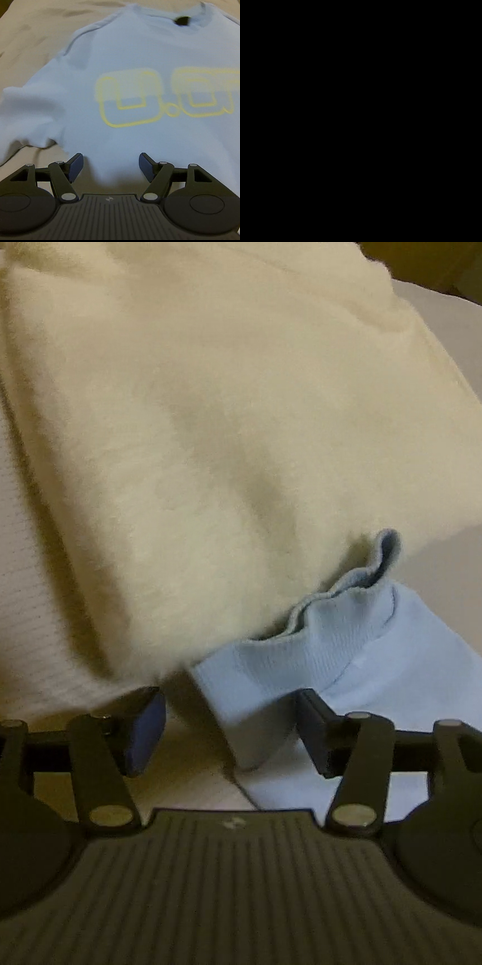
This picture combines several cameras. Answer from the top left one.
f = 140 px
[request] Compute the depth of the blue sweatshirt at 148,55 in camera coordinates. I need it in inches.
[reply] approximately 7.8 inches
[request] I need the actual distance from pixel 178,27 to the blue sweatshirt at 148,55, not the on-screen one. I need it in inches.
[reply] approximately 4.1 inches
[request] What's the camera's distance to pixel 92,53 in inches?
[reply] approximately 8.4 inches
